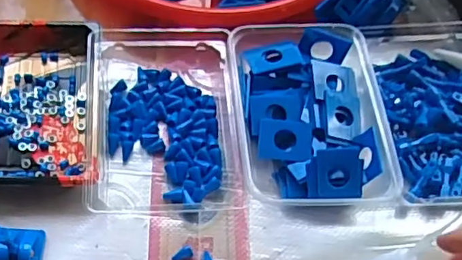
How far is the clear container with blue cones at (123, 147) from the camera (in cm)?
44.3
